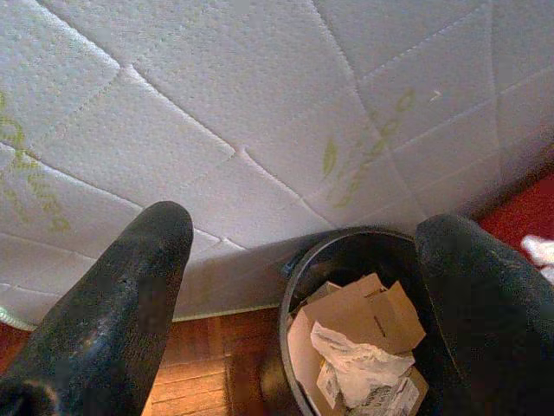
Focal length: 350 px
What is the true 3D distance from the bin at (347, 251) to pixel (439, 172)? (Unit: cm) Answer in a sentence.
The distance from the bin at (347, 251) to pixel (439, 172) is 15.8 centimetres.
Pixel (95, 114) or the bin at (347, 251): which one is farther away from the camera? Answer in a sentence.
Checking pixel (95, 114) against the bin at (347, 251), the farther from the camera turns out to be the bin at (347, 251).
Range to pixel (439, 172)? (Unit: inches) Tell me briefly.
Looking through the camera, pixel (439, 172) is about 15.8 inches away.
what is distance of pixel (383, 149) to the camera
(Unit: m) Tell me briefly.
The depth of pixel (383, 149) is 0.334 metres.
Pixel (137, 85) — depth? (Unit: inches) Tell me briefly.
The z-distance from the camera to pixel (137, 85) is 8.3 inches.
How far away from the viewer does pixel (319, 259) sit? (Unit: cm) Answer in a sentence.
From where the picture was taken, pixel (319, 259) is about 45.6 centimetres away.
